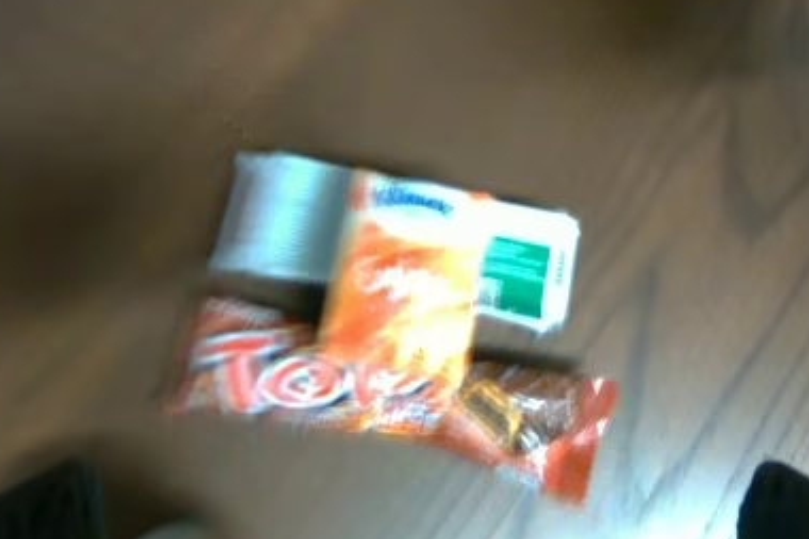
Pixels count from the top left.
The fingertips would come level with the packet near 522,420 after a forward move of 6.3 in.
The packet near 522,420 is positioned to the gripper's right.
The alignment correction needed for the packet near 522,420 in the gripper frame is 1.8 in right and 4.6 in down.
